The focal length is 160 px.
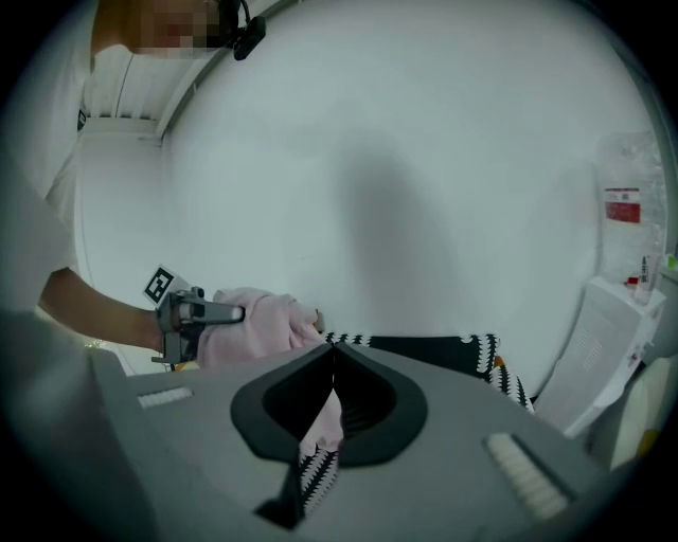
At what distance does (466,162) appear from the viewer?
1.109ft

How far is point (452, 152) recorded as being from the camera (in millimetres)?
347

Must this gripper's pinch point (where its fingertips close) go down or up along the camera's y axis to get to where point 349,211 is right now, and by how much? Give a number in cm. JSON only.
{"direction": "up", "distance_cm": 24.2}

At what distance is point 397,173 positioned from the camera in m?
0.432

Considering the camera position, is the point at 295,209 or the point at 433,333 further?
the point at 295,209

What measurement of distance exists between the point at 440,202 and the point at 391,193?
5.91 inches

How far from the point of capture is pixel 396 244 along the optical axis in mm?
495

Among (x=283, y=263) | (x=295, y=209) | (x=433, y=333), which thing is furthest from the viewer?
(x=283, y=263)

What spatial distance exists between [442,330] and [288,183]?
816 mm

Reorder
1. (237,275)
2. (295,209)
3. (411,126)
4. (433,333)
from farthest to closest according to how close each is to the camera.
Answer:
1. (237,275)
2. (295,209)
3. (433,333)
4. (411,126)

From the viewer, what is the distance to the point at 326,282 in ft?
2.111

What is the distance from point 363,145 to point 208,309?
1.933 feet

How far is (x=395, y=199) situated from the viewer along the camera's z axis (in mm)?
459

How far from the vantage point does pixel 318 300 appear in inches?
27.03

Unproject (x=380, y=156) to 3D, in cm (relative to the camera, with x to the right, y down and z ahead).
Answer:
(14.1, -34.7, 43.6)

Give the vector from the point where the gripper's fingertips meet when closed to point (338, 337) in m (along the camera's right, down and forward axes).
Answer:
(0.017, 0.259, 0.563)

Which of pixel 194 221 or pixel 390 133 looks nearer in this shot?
pixel 390 133

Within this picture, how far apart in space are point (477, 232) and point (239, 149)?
3.529ft

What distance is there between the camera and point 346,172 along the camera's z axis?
0.494 metres

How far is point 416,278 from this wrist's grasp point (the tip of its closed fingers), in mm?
476

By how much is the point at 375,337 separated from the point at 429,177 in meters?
0.599

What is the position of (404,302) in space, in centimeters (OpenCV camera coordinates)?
(24.0, 12.7, 53.4)

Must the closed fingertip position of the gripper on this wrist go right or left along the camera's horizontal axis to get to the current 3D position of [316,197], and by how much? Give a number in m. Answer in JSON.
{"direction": "left", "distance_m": 0.067}

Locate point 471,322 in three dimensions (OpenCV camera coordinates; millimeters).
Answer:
(472, 195, 442)

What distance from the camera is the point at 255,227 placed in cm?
72.5

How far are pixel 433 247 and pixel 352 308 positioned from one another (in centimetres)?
37.5

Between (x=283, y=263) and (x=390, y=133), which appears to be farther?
(x=283, y=263)
